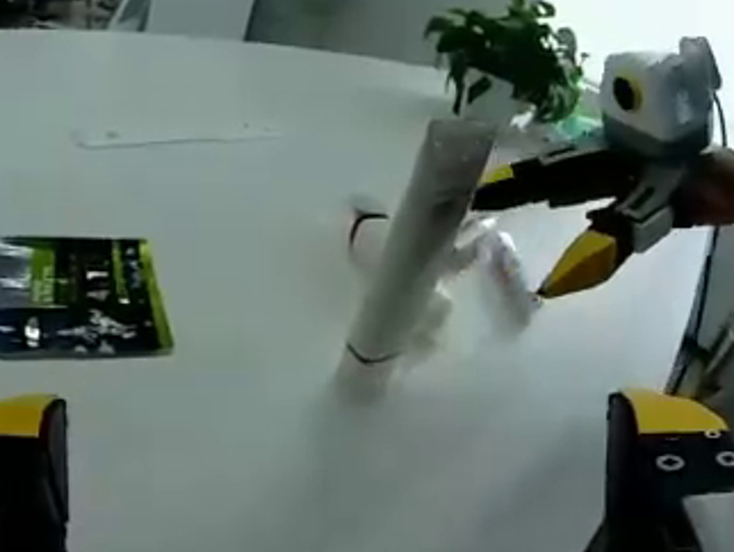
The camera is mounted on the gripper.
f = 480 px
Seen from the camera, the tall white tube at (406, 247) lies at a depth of 0.254 m.
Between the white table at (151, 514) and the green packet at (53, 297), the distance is 0.166 m.
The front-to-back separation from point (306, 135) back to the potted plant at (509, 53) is 0.276 m.
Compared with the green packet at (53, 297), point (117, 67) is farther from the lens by 0.404 m.
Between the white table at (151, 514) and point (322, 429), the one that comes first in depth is the white table at (151, 514).
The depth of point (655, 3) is 1.878 m.
